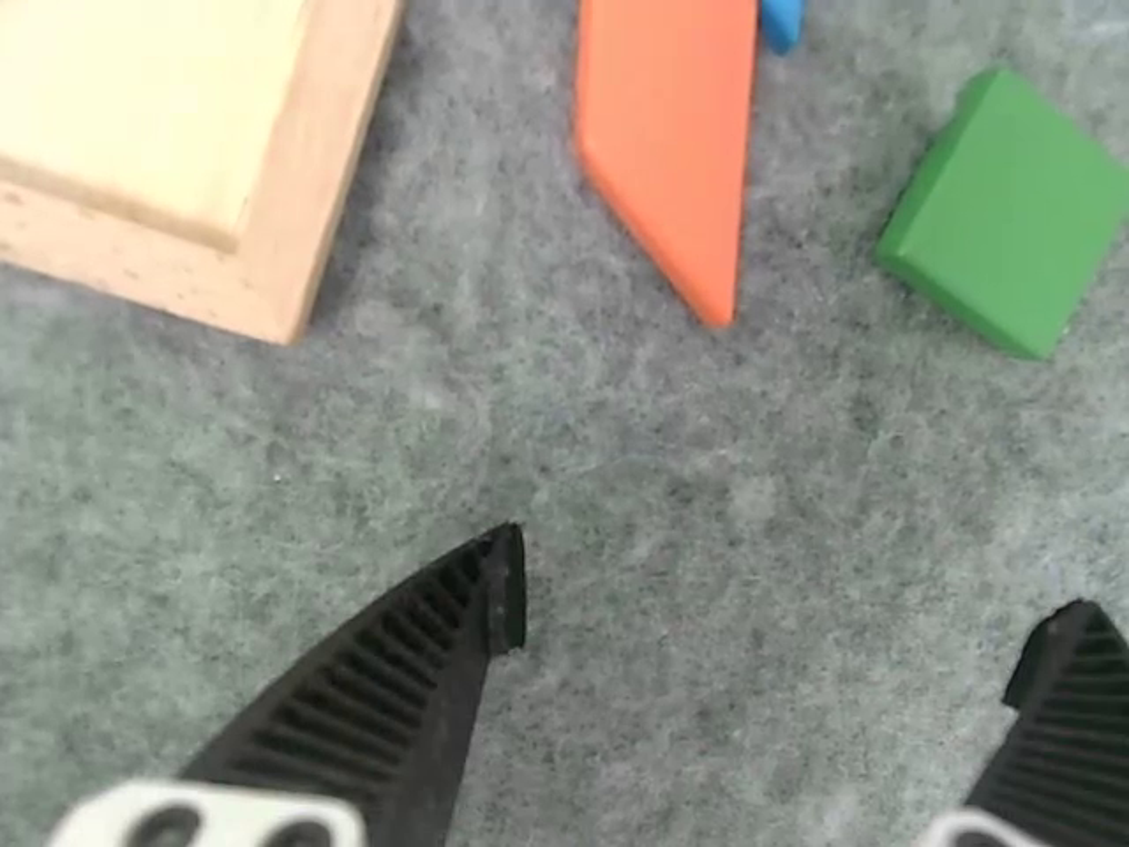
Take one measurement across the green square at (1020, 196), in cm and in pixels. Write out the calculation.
True size: about 3.6 cm
Endpoints: (953, 312), (1066, 119)
Size in pixels = sqrt((1066 - 953)^2 + (312 - 119)^2) = 224 px
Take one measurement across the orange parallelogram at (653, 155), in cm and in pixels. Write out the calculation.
True size: about 2.6 cm
Endpoints: (577, 148), (747, 164)
Size in pixels = sqrt((747 - 577)^2 + (164 - 148)^2) = 171 px
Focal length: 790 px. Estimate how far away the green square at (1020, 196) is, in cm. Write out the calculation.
Distance = focal length * true size / size in pixels = 790 * 3.6 / 224 = 12.7 cm
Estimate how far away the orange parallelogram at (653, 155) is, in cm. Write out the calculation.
Distance = focal length * true size / size in pixels = 790 * 2.6 / 171 = 12.0 cm
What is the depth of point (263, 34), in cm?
11.0
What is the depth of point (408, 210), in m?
0.12
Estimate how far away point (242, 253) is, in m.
0.10
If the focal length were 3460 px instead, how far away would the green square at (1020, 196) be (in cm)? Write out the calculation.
Distance = focal length * true size / size in pixels = 3460 * 3.6 / 224 = 55.6 cm
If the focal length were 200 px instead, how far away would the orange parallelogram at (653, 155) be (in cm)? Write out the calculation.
Distance = focal length * true size / size in pixels = 200 * 2.6 / 171 = 3.0 cm
